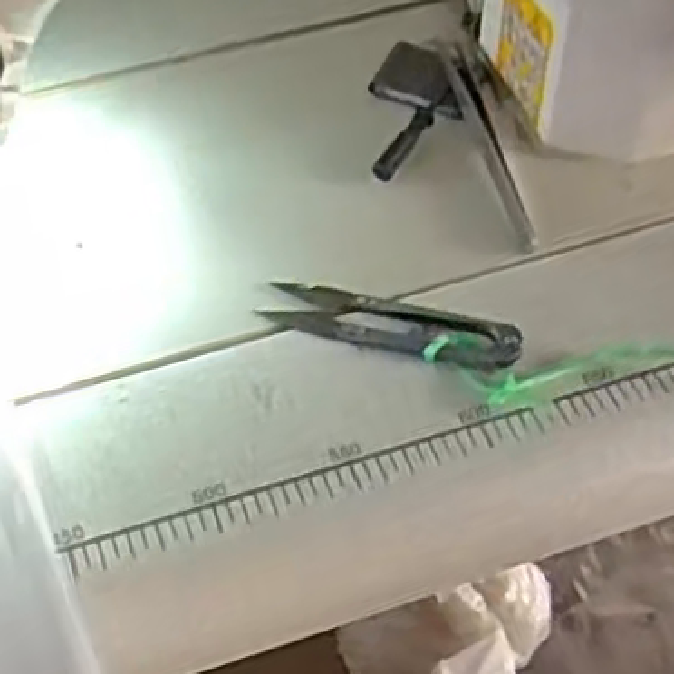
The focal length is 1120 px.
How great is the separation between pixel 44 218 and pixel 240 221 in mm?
81

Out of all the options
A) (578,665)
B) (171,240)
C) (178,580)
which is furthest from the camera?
(578,665)

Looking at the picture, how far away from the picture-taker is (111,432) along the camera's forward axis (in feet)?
1.300

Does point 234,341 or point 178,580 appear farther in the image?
point 234,341

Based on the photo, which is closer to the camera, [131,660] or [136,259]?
[131,660]

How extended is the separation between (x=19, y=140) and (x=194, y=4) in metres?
0.126

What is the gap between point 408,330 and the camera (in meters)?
0.418

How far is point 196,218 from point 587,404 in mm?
178

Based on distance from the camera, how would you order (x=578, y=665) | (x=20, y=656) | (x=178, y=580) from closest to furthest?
(x=20, y=656), (x=178, y=580), (x=578, y=665)

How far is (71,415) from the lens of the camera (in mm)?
397

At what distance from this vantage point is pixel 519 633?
54.2 centimetres

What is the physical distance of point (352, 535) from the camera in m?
0.375

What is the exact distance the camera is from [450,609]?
0.542m

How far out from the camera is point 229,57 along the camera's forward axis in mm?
531

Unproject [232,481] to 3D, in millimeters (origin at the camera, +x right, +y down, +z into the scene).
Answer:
(-36, 50, 386)

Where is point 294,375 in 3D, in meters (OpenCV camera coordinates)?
(-0.016, 0.015, 0.411)

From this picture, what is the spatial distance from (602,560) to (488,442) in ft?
1.736

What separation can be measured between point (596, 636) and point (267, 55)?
0.536 m

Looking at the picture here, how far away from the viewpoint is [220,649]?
0.363m

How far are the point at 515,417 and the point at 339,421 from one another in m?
0.063

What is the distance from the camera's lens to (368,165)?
1.557 feet

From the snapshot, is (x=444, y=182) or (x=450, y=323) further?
(x=444, y=182)

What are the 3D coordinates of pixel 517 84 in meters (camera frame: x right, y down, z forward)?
(0.077, -0.108, 0.485)
